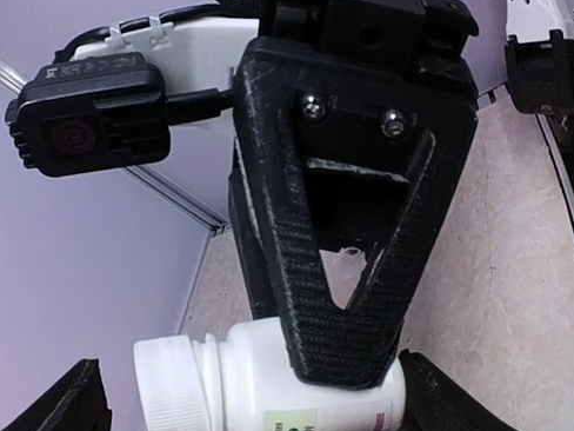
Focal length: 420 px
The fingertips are 12.8 inches off the floor.
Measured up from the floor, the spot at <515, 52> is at 6.2 inches.
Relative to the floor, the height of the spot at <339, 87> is 13.7 inches.
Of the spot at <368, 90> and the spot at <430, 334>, the spot at <368, 90> is higher.
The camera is 15.4 inches above the floor.
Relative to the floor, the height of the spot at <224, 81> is 14.1 inches.
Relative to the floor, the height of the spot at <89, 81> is 15.6 inches.
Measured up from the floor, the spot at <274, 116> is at 14.0 inches.
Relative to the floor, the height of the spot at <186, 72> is 14.6 inches.
